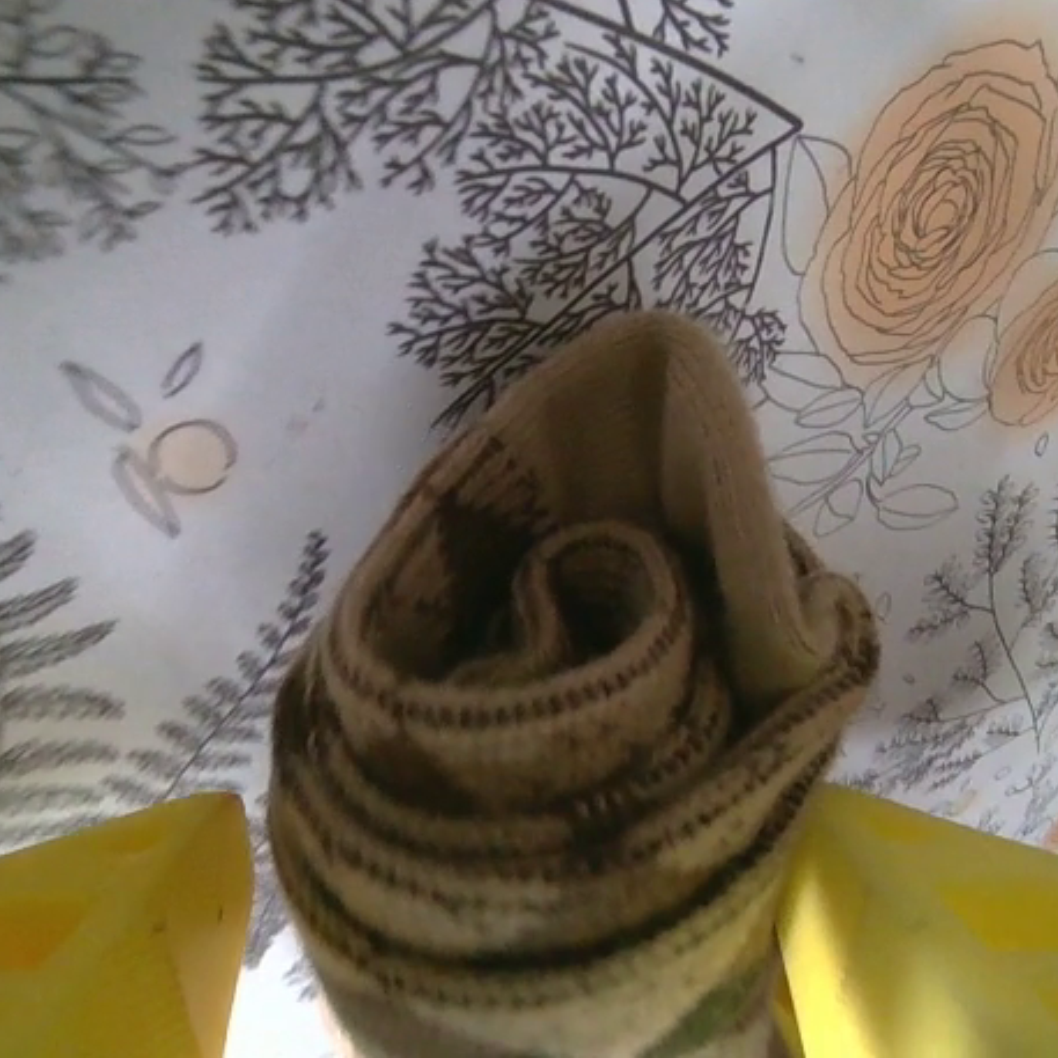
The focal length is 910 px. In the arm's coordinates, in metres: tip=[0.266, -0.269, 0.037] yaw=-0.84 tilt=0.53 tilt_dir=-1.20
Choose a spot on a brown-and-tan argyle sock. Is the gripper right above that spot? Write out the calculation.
Brown-and-tan argyle sock: pixel (556, 688)
Going straight down, the gripper lands at: (511, 833)
Offset right in the image ~ 0.002 m
Offset up in the image ~ 0.026 m
Image right, in the arm's axes = (cos(yaw), sin(yaw)) = (cos(-0.84), sin(-0.84)) = (0.667, -0.745)
Image up, in the arm's axes = (-sin(yaw), cos(yaw)) = (0.745, 0.667)
Move = offset right * image right + offset up * image up = 0.002 * (0.667, -0.745) + 0.026 * (0.745, 0.667) = (0.021, 0.016) m
Goal = tip + move = (0.266, -0.269) + (0.021, 0.016) = (0.287, -0.253) m
Distance to move = sqrt(0.021**2 + 0.016**2) = 0.026 m
Lined up (within 0.02 m)? 0.026 >= 0.02, so no
